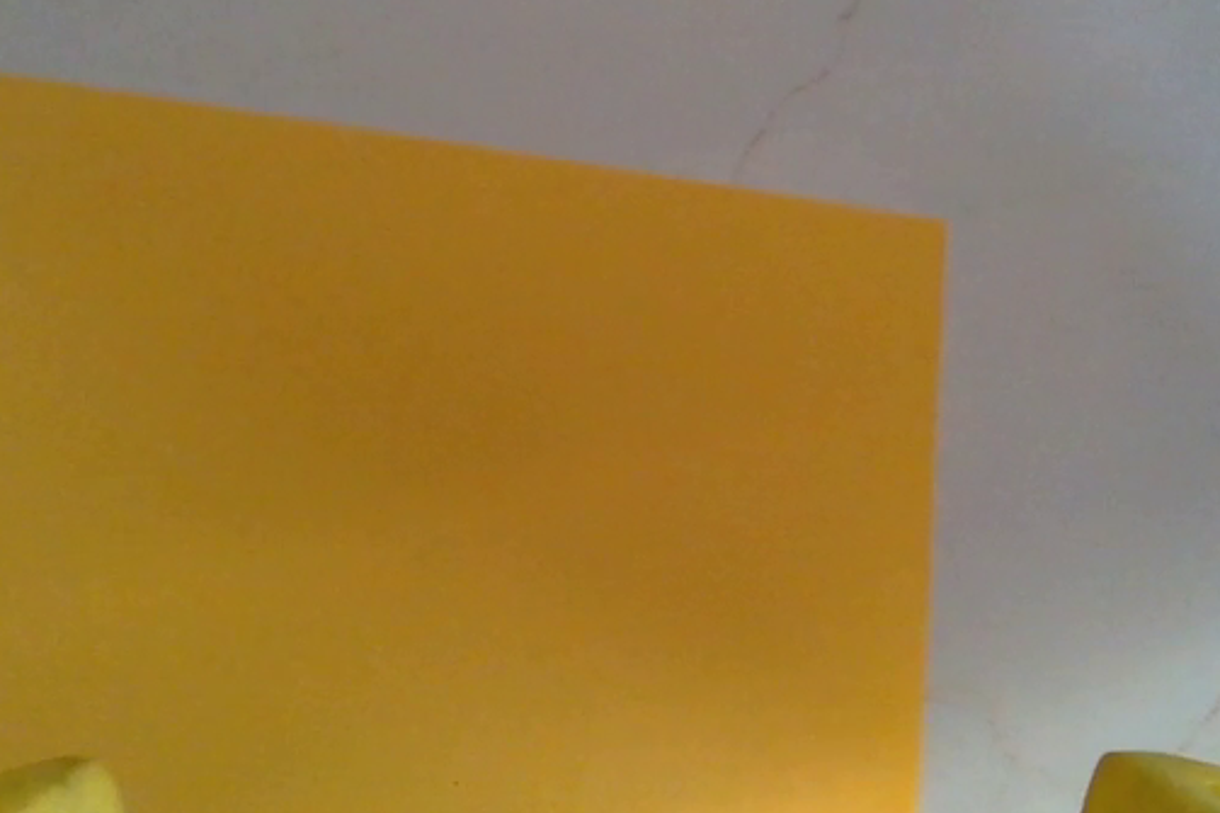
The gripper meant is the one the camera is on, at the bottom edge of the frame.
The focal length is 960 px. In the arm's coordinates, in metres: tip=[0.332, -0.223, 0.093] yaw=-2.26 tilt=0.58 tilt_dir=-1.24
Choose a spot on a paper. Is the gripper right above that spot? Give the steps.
Paper: at (447, 510)
Going straight down, the gripper lands at: (460, 671)
Error right in the image ≈ -0.002 m
Error up in the image ≈ 0.028 m
Image right, in the arm's axes = (cos(yaw), sin(yaw)) = (cos(-2.26), sin(-2.26)) = (-0.636, -0.772)
Image up, in the arm's axes = (-sin(yaw), cos(yaw)) = (0.772, -0.636)
Move = error right * image right + error up * image up = -0.002 * (-0.636, -0.772) + 0.028 * (0.772, -0.636) = (0.023, -0.016) m
Target = tip + move = (0.332, -0.223) + (0.023, -0.016) = (0.355, -0.239) m
Distance to move = sqrt(0.023^2 + (-0.016)^2) = 0.028 m
Lined up (within 0.02 m)? 0.028 >= 0.02, so no
